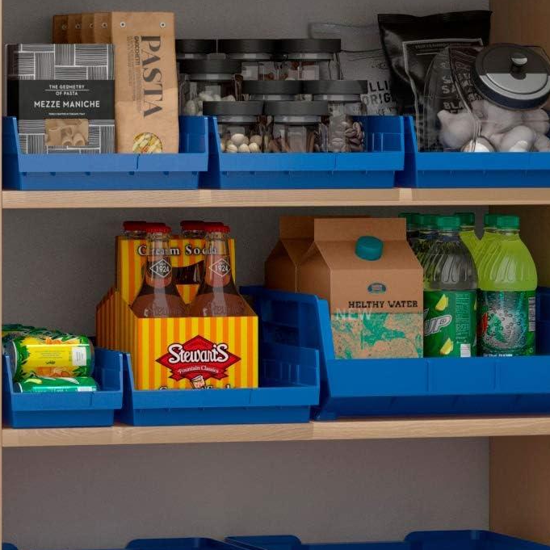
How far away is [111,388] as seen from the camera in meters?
5.86

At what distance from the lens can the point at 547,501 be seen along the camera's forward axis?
256 inches

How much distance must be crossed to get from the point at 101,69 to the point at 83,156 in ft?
0.60

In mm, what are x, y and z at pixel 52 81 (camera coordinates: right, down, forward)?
(-387, -335, 5782)

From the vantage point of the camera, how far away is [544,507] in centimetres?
651

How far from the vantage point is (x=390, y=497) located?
6.81 m

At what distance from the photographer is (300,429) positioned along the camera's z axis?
591cm

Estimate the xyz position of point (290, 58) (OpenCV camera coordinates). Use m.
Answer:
(0.03, -0.40, 6.16)

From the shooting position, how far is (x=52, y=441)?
5.73 metres

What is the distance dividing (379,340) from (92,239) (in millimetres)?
732

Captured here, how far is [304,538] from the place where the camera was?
6.74 meters

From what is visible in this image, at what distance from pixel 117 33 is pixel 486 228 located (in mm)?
856

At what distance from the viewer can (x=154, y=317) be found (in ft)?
19.3

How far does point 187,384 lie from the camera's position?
19.3ft

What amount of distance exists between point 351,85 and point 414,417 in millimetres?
625

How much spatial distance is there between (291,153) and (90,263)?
30.0 inches

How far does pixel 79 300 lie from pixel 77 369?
0.68 m

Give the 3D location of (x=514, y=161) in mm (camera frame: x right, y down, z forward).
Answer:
(432, -204, 6008)
